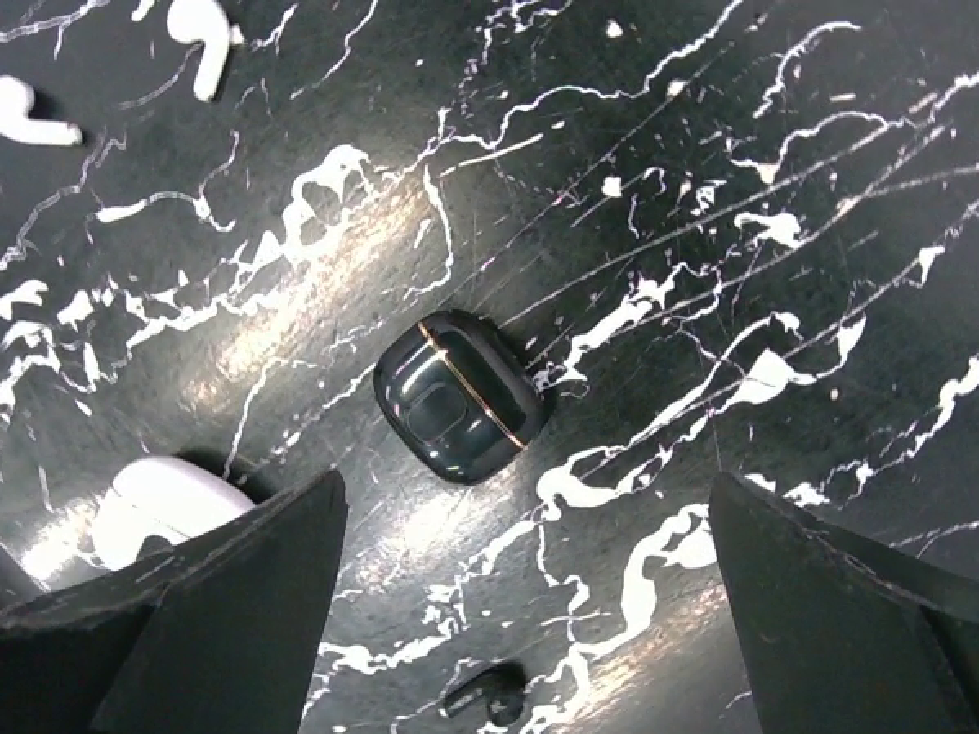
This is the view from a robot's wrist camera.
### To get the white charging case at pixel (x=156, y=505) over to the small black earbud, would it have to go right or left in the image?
right

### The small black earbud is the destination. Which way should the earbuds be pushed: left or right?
right

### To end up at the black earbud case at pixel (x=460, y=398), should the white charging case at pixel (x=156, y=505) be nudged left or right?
right

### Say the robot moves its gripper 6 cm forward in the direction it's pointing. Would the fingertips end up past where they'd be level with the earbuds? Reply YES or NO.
NO

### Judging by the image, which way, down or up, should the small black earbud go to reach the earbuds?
up

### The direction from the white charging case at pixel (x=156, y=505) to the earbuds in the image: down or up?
up

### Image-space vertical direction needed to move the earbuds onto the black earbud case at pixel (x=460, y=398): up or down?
down

